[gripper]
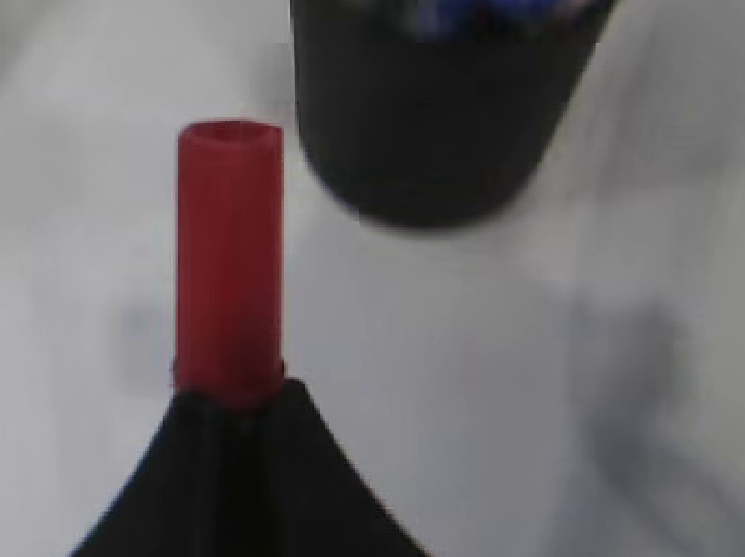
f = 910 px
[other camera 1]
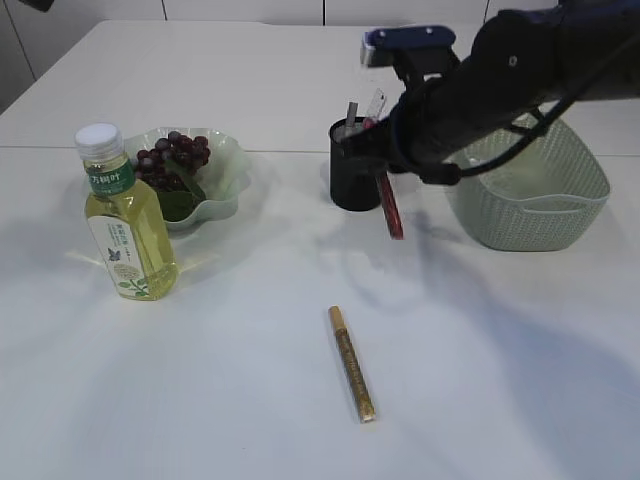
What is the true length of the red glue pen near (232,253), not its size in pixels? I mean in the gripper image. 33 mm.
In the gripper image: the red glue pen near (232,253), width 12 mm.
